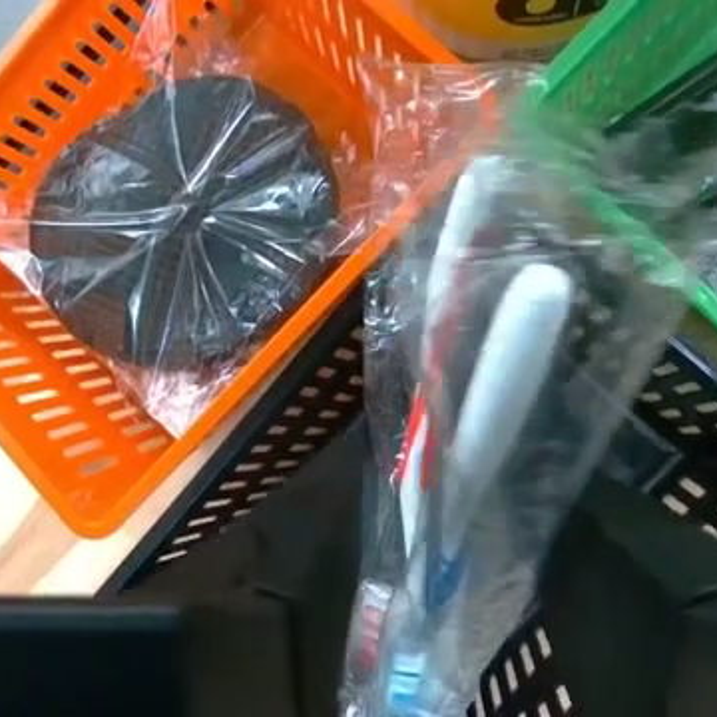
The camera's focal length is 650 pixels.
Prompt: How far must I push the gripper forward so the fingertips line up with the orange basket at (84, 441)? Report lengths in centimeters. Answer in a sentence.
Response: The axial distance from the jaws to the orange basket at (84, 441) is 7.1 cm.

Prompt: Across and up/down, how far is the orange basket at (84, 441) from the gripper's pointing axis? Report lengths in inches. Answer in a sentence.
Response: The alignment correction needed for the orange basket at (84, 441) in the gripper's frame is 3.8 in left and 1.2 in down.

